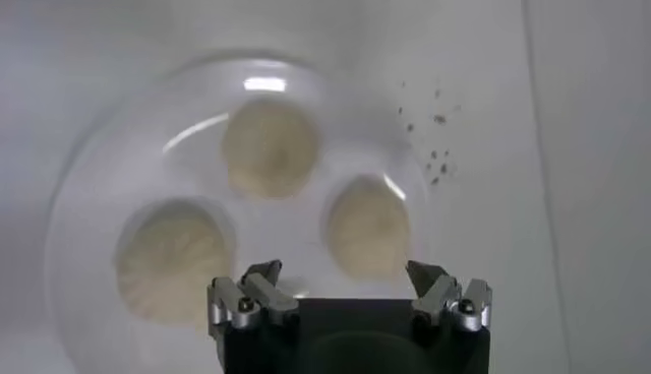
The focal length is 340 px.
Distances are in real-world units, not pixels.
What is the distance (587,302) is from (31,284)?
0.588 meters

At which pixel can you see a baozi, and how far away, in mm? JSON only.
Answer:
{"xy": [367, 228], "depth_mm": 335}

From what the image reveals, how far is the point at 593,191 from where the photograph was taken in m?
0.453

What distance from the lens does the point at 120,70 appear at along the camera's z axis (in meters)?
0.277

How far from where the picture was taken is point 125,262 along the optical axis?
235 mm

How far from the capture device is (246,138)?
0.980 feet

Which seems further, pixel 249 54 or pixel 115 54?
pixel 249 54

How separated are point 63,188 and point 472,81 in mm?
418

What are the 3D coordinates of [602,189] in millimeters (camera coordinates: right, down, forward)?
(376, -2, 460)

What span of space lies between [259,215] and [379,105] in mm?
172

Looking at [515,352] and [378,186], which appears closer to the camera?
[378,186]

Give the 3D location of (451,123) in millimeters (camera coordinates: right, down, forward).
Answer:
(141, -78, 388)

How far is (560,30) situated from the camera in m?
0.458

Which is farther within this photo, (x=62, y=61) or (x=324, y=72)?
(x=324, y=72)

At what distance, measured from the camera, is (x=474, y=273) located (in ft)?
1.256

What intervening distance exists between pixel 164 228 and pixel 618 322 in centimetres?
56.5

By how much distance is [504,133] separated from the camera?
0.414m

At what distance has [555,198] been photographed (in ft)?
1.409
